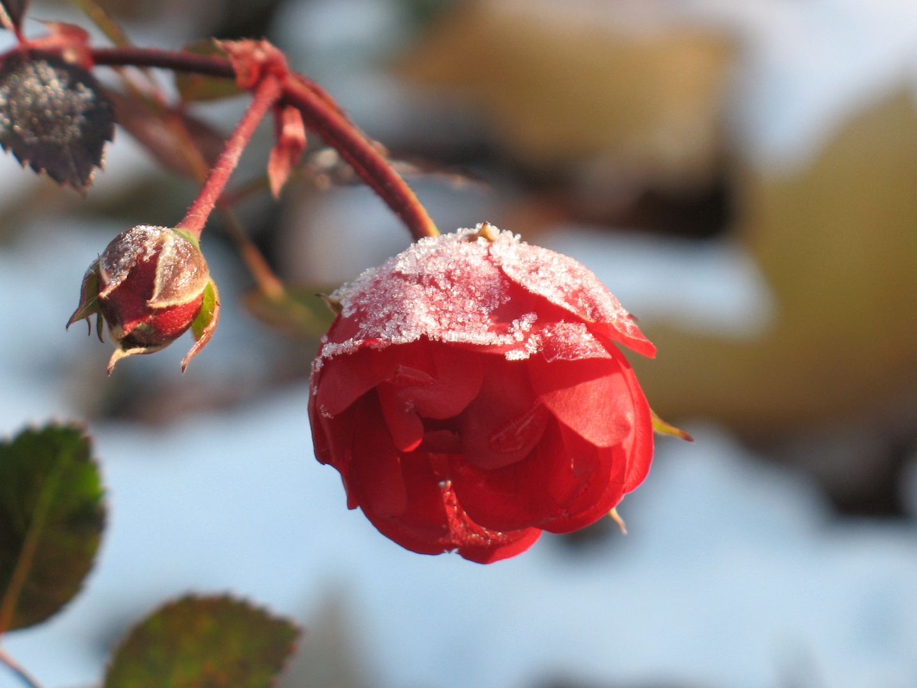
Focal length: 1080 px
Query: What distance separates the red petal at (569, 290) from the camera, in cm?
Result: 11.3
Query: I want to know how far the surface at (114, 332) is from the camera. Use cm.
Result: 10.0
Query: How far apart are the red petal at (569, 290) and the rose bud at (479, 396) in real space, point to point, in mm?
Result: 15
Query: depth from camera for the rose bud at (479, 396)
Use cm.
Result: 11.0
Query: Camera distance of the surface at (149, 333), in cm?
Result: 10.1
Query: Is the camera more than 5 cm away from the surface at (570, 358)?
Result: Yes.
